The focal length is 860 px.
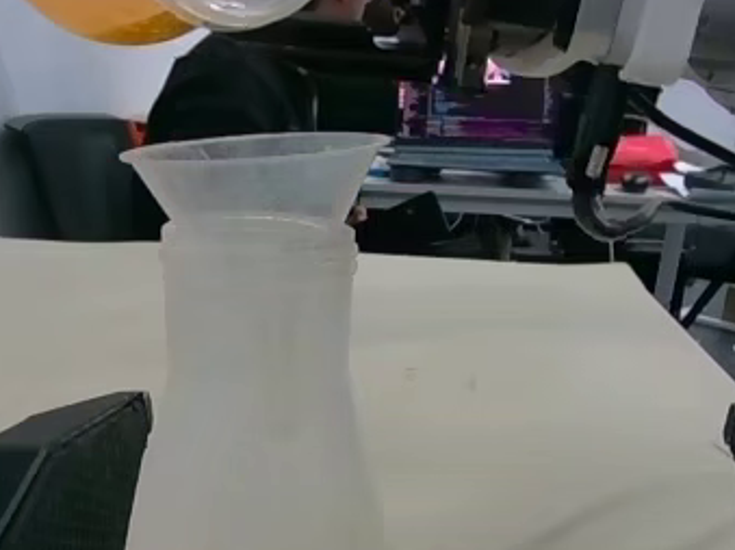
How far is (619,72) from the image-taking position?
0.875 feet

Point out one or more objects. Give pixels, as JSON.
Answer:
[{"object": "translucent bottle", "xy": [256, 503]}, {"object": "clear funnel", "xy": [250, 180]}]

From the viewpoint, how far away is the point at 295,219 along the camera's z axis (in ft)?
0.546

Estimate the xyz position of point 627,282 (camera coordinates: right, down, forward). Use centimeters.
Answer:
(20.7, 0.7, 68.5)

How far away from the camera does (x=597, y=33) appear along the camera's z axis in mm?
252

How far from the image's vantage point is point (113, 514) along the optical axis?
0.084m

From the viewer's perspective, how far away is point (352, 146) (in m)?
0.175

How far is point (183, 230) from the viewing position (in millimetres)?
169

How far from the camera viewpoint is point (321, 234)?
0.170 meters

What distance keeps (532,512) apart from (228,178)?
0.214m

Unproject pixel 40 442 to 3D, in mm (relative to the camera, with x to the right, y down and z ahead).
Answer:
(-29, 15, 76)

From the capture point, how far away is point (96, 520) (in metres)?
0.079
